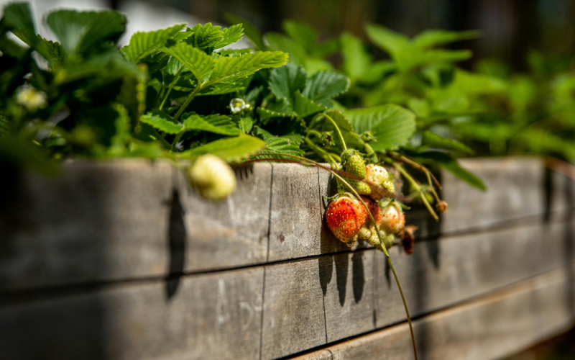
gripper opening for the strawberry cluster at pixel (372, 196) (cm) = 4.3
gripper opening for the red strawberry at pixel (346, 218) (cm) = 2.3
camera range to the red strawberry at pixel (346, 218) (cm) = 26.6
